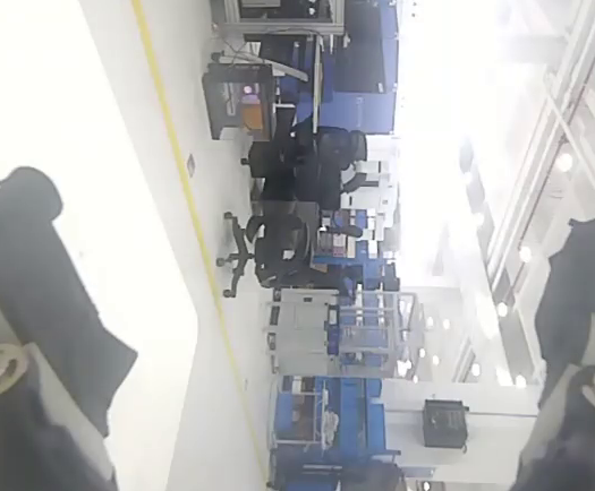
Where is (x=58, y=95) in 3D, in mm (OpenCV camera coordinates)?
(-223, -144, 479)

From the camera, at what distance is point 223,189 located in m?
3.894

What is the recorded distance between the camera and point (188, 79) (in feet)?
9.676

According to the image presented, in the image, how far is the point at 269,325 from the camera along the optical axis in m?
5.920

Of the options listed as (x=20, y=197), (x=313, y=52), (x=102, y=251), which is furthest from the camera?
(x=313, y=52)

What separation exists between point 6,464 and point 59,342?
2.4 centimetres

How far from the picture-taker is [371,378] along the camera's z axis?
6199 millimetres

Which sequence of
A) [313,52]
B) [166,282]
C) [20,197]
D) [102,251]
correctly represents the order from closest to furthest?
[20,197] < [102,251] < [166,282] < [313,52]

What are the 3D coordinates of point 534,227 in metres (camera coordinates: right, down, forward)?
(3.303, -0.276, 6.808)

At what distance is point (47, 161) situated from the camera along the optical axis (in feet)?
1.535

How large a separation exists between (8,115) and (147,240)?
1.028 feet

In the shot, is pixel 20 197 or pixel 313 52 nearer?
pixel 20 197

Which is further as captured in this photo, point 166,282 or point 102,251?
point 166,282

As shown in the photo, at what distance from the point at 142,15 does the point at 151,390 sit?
1.992 m

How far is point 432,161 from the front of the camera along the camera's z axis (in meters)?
6.744

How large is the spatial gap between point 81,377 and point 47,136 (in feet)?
1.402

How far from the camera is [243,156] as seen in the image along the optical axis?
4459 mm

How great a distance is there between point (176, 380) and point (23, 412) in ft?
2.544

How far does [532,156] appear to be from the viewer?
6516mm

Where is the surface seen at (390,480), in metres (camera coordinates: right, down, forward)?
(1.066, 2.590, 5.815)

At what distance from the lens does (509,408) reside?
19.345 feet

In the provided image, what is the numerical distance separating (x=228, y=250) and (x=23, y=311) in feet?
13.090

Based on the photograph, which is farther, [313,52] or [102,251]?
[313,52]
